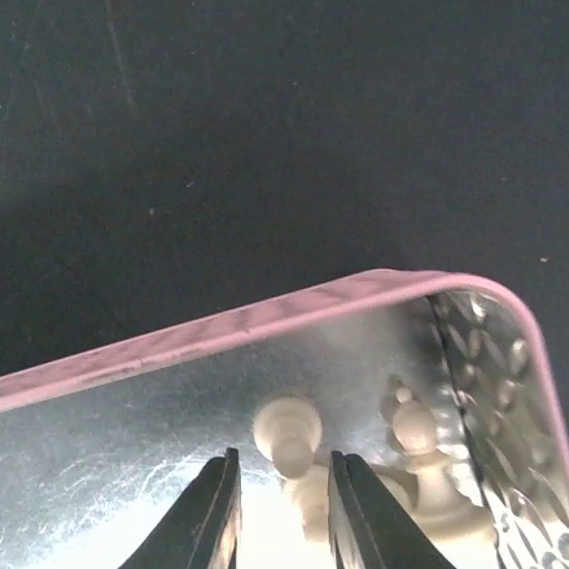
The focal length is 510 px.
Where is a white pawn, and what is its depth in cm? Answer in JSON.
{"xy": [285, 424], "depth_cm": 11.9}
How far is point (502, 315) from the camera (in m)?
0.08
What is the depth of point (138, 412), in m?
0.12
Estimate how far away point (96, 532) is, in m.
0.12
